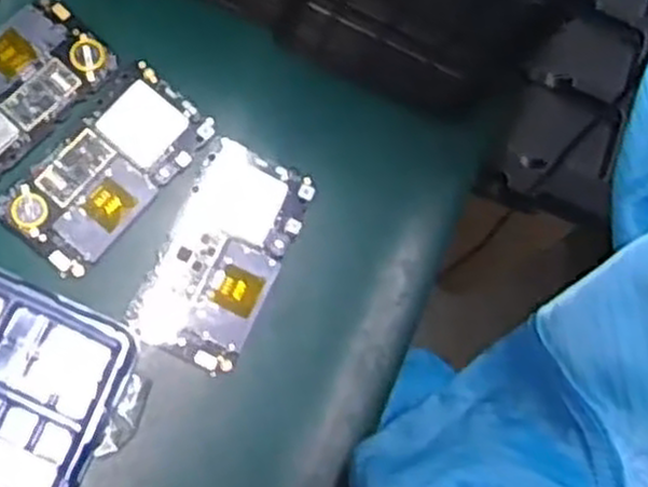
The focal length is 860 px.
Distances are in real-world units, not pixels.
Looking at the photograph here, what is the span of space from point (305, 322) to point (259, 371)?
38 millimetres

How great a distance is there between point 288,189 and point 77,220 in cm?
12.4

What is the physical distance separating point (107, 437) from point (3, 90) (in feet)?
0.69

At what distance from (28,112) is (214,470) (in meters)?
0.23

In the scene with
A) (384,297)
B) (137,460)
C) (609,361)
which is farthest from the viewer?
(384,297)

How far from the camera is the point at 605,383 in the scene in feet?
0.91

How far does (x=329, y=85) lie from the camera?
53.2 centimetres

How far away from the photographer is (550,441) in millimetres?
297

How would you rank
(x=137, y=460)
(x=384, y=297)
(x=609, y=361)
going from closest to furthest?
(x=609, y=361)
(x=137, y=460)
(x=384, y=297)

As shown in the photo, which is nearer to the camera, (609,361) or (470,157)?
(609,361)

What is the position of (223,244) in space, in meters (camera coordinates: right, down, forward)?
(-0.058, 0.001, 0.490)

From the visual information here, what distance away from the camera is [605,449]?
269mm

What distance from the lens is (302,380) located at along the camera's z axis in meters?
0.48

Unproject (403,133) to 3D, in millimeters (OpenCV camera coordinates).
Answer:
(46, -66, 527)

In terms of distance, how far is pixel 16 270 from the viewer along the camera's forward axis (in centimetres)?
45.9

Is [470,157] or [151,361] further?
[470,157]

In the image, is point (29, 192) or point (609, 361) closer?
point (609, 361)

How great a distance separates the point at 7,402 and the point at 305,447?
0.527 feet

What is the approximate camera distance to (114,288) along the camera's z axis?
47.5 cm

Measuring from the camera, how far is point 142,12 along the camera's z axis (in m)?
0.52

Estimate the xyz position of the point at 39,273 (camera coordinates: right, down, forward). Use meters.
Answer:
(-0.159, 0.017, 0.463)

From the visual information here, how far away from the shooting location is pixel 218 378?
0.47m

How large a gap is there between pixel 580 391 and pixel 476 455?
0.05 m
